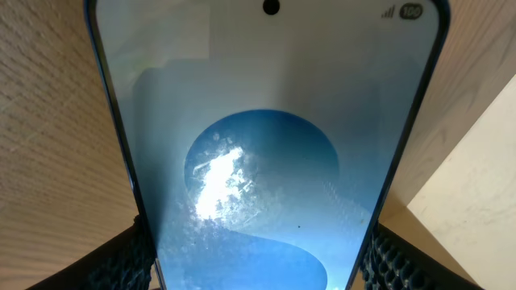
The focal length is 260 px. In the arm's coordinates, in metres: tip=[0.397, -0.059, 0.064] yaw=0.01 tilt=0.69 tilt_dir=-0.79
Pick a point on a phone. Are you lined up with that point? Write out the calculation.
Phone: at (266, 89)
Where the gripper would land if lowered straight down: (257, 237)
Gap right in the picture ≈ 0.012 m
Gap up in the picture ≈ 0.053 m
Picture right, in the arm's axes = (cos(yaw), sin(yaw)) = (cos(0.01), sin(0.01)) = (1.000, 0.010)
Picture up, in the arm's axes = (-sin(yaw), cos(yaw)) = (-0.010, 1.000)
Move = gap right × picture right + gap up × picture up = 0.012 × (1.000, 0.010) + 0.053 × (-0.010, 1.000) = (0.011, 0.053) m
New position = tip + move = (0.397, -0.059) + (0.011, 0.053) = (0.408, -0.006) m
Distance to move = √(0.011² + 0.053²) = 0.054 m
Lined up (within 0.02 m)? 0.054 ≥ 0.02, so no
